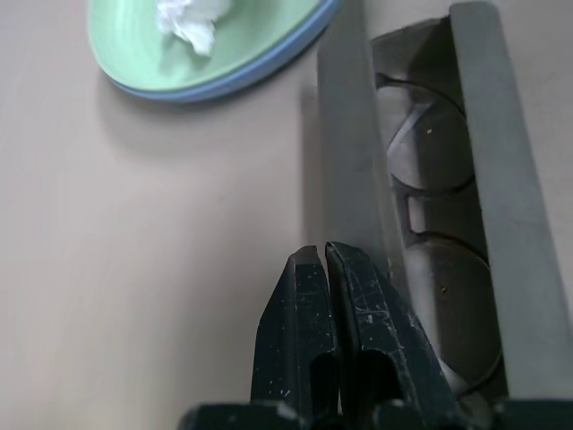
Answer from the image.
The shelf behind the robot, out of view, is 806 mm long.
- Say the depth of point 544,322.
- 78 mm.
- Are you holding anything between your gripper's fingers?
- No, nothing is visibly held between my fingers.
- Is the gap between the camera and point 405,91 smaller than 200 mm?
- Yes.
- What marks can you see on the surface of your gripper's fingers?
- They have small pale scratches and specks on them.
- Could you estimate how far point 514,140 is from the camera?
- 95 mm.
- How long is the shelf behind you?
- The shelf behind me is 806 mm long.
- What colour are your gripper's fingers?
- Black
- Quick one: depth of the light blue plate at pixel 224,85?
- 179 mm.
